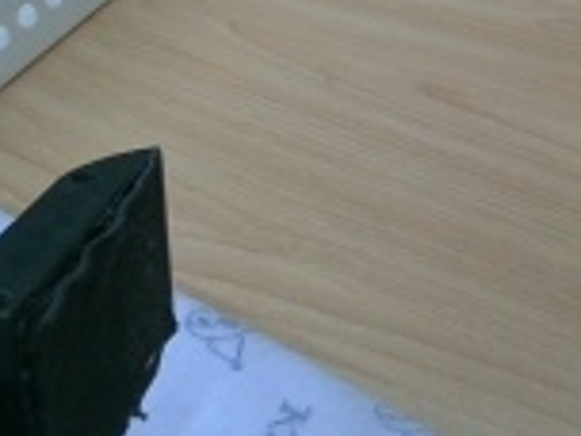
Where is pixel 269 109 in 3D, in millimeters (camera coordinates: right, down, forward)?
(-7, -41, 315)

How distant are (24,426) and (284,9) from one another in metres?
0.303

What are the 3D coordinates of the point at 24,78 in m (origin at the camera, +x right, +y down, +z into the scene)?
(-0.106, -0.057, 0.345)

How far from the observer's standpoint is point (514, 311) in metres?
0.244

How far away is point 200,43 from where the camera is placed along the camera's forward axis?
0.345 m

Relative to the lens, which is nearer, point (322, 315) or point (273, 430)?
point (273, 430)

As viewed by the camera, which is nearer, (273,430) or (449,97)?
(273,430)

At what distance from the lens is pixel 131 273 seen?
0.289 feet

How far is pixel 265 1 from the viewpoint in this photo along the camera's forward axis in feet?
1.171

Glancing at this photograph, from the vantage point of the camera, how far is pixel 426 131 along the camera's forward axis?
296mm

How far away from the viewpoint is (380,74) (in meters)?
0.318

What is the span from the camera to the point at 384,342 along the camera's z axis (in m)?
0.244

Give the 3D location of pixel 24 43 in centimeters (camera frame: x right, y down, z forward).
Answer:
(-10.4, -7.0, 33.9)

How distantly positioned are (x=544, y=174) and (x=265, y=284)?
0.101m

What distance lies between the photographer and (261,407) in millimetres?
211

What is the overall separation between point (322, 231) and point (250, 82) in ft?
0.267

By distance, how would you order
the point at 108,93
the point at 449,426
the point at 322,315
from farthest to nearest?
1. the point at 108,93
2. the point at 322,315
3. the point at 449,426

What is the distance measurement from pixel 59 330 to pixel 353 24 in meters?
0.286

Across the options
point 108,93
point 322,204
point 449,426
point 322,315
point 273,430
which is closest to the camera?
point 273,430

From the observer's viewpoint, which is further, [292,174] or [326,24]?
[326,24]

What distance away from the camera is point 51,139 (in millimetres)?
319

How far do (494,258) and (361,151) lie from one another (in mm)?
65

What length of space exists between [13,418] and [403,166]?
0.749 ft
